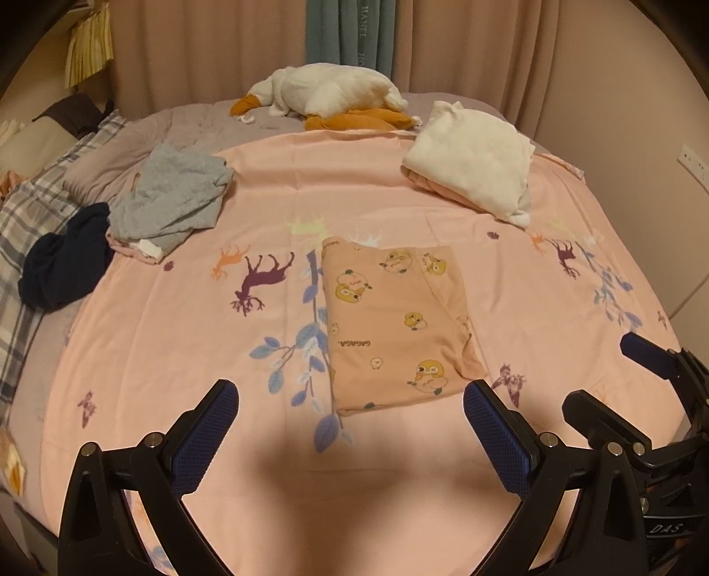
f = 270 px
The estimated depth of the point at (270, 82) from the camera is 75.4cm.
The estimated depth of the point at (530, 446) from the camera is 6.1cm.
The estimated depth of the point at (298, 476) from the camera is 22.9cm.
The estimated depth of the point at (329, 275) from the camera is 35.3cm.
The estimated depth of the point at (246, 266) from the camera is 40.4cm.
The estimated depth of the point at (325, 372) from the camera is 30.3cm.
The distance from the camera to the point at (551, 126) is 99.0cm.
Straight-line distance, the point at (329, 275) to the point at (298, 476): 24.4cm.
